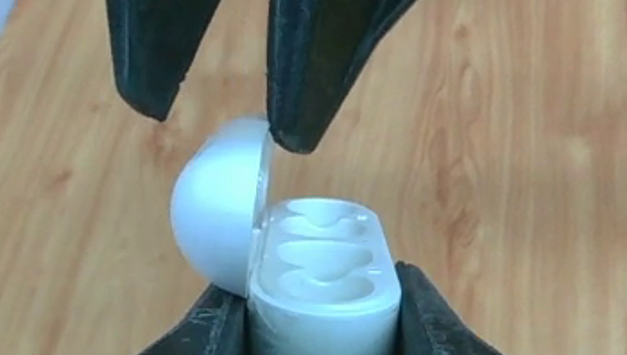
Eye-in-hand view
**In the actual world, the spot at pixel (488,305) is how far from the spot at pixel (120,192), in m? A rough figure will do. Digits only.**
0.23

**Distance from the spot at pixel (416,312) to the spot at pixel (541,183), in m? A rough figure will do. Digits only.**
0.36

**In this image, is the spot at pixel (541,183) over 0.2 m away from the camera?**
Yes

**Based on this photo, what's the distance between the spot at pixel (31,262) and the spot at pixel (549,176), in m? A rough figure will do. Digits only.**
0.31

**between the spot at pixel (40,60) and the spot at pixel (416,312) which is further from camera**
spot at pixel (40,60)

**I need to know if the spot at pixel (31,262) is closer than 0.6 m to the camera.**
Yes

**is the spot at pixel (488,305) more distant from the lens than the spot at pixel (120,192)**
No

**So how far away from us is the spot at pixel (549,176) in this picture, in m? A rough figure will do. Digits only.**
0.46

